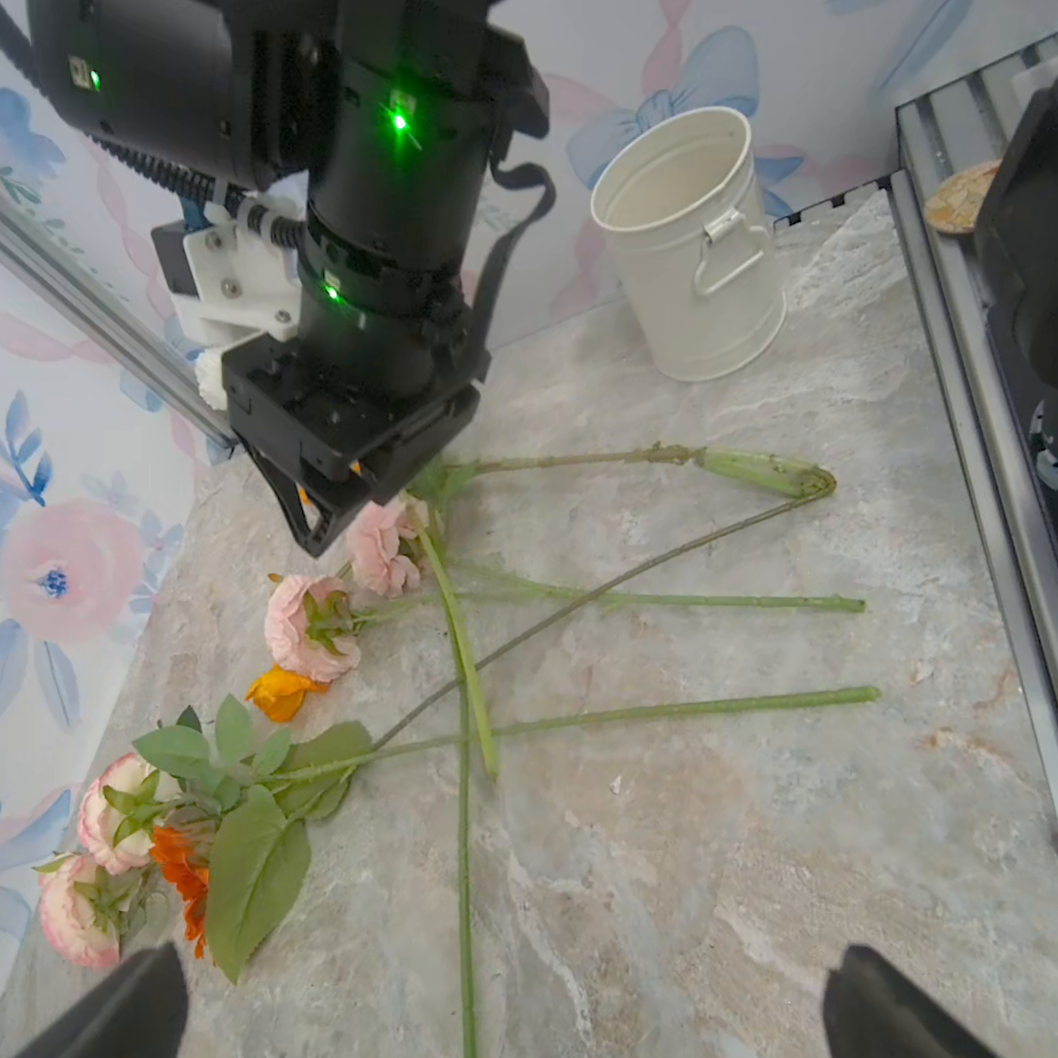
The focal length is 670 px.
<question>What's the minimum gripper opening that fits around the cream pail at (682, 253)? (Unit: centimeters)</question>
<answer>8.5 centimeters</answer>
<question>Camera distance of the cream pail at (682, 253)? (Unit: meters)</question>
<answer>0.382 meters</answer>
